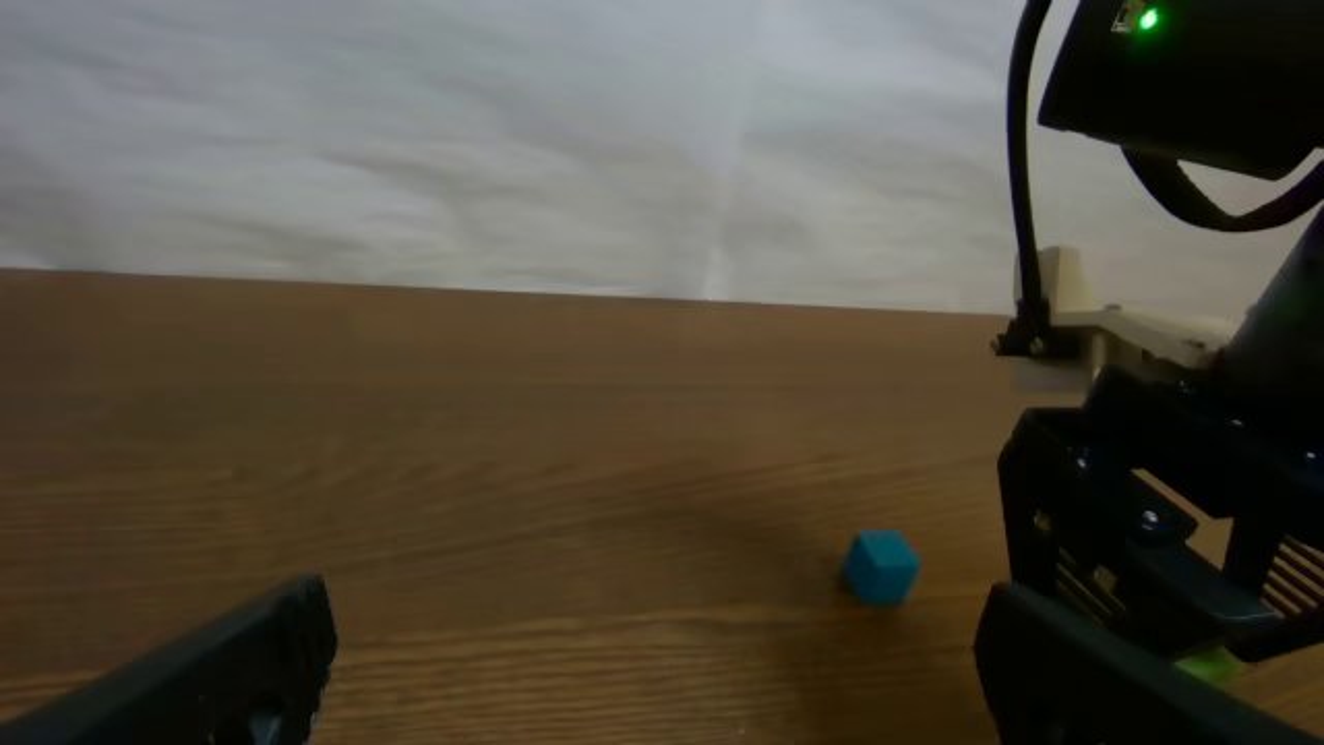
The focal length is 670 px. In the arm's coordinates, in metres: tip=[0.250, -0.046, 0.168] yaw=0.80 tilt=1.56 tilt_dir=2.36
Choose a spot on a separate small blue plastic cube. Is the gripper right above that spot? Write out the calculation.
Separate small blue plastic cube: at (880, 568)
Going straight down, the gripper lands: below the image
Gap right in the image ~ 0.134 m
Gap up in the image ~ 0.200 m
Image right, in the arm's axes = (cos(yaw), sin(yaw)) = (cos(0.80), sin(0.80)) = (0.697, 0.717)
Image up, in the arm's axes = (-sin(yaw), cos(yaw)) = (-0.717, 0.697)
Move = gap right * image right + gap up * image up = 0.134 * (0.697, 0.717) + 0.200 * (-0.717, 0.697) = (-0.050, 0.235) m
New position = tip + move = (0.250, -0.046) + (-0.050, 0.235) = (0.200, 0.189) m
Length of the move = sqrt((-0.050)**2 + 0.235**2) = 0.240 m
Lined up (within 0.02 m)? 0.240 >= 0.02, so no
